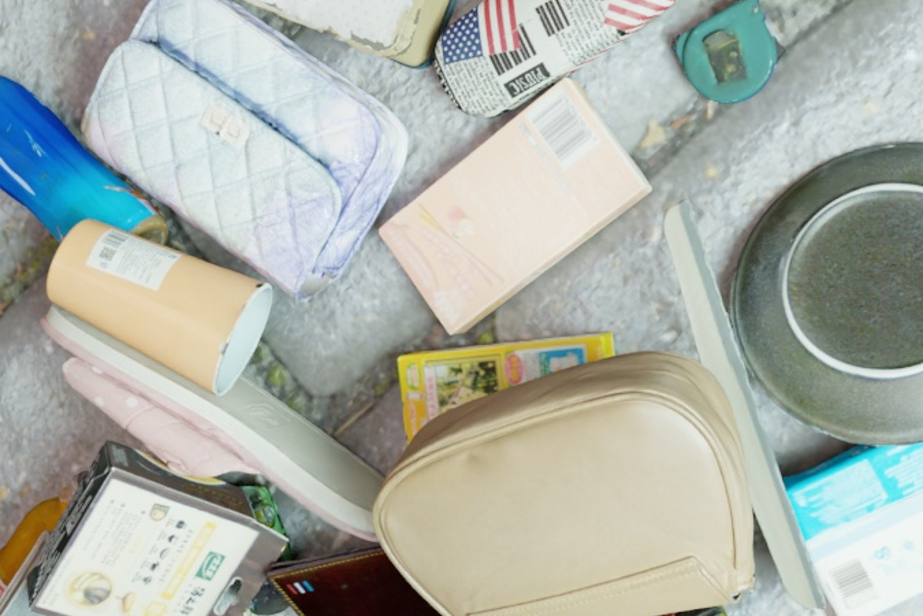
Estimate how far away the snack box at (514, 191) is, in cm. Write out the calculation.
Edge pixels: (413, 284), (612, 133)
Physical size ~ 15.7 cm
Size in the image = sqrt((612 - 413)**2 + (284 - 133)**2) = 250 px
Focal length ~ 1250 px
Depth = focal length * physical size / size in the image = 1250 * 15.7 / 250 = 78.5 cm
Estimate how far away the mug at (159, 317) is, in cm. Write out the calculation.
Edge pixels: (57, 249), (256, 347)
Physical size ~ 13.9 cm
Size in the image = sqrt((256 - 57)**2 + (347 - 249)**2) = 222 px
Depth = focal length * physical size / size in the image = 1250 * 13.9 / 222 = 78.3 cm
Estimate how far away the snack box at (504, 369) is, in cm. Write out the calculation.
Edge pixels: (403, 421), (612, 334)
Physical size ~ 14.5 cm
Size in the image = sqrt((612 - 403)**2 + (421 - 334)**2) = 226 px
Depth = focal length * physical size / size in the image = 1250 * 14.5 / 226 = 80.2 cm
